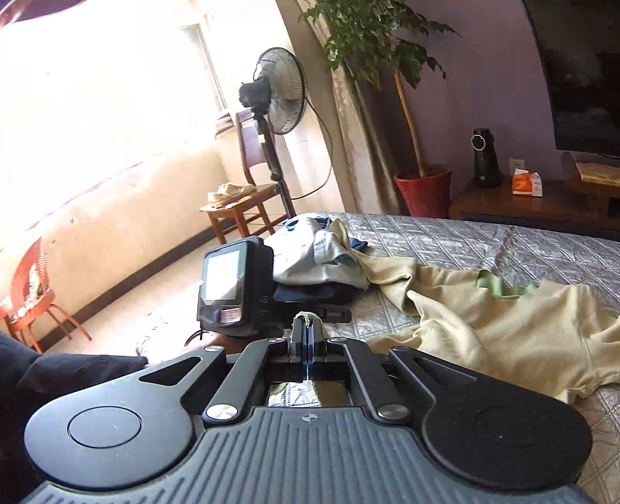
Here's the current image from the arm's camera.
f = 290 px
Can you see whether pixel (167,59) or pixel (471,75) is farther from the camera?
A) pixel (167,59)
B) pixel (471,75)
A
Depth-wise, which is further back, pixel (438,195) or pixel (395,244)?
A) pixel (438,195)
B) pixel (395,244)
A
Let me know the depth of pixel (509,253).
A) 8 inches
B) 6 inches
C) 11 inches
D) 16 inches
D
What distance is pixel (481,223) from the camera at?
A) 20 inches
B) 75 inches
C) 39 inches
A
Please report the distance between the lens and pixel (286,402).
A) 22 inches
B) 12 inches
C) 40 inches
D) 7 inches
B
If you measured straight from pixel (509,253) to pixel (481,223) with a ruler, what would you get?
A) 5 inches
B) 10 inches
A
